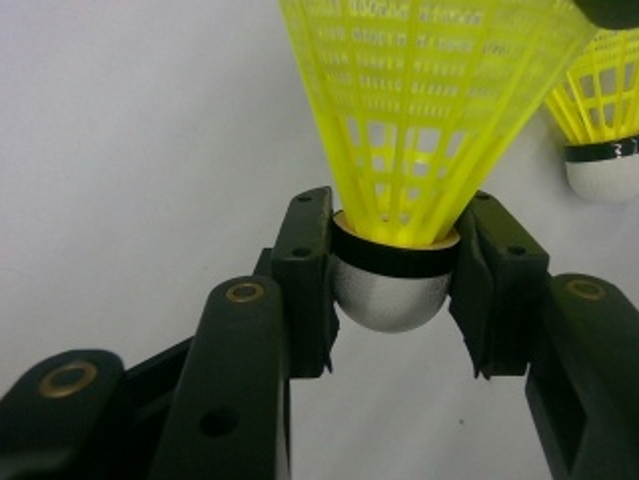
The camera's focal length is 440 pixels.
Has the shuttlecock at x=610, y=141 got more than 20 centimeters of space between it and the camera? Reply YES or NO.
NO
